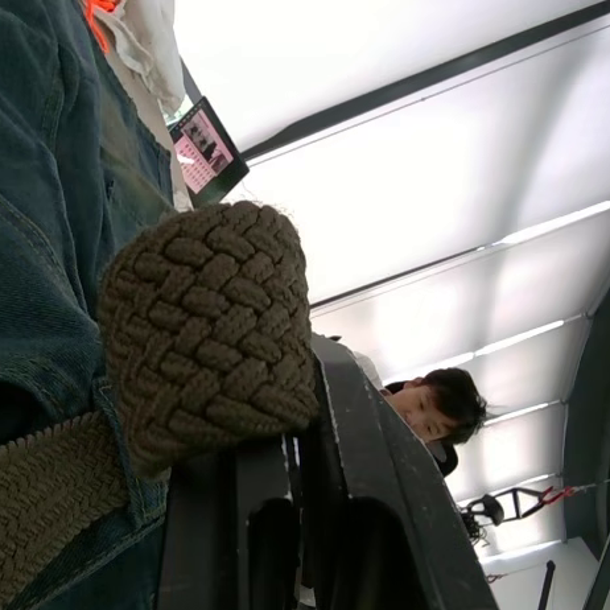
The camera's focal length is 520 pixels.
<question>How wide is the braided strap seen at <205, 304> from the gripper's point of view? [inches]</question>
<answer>Approximately 1.1 in.</answer>
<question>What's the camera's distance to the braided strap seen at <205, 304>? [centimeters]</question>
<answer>Approximately 6.7 cm.</answer>
